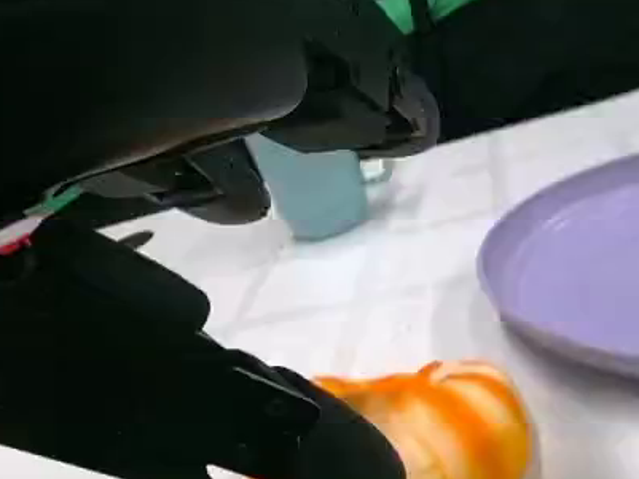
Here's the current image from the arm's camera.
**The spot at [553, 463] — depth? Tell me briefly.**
It's about 22.2 cm away.

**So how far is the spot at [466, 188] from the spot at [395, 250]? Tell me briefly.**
About 9.4 cm apart.

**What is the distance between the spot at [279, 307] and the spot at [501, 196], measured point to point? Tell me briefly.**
It comes to 17.6 cm.

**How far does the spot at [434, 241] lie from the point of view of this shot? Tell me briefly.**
42.0 cm from the camera.

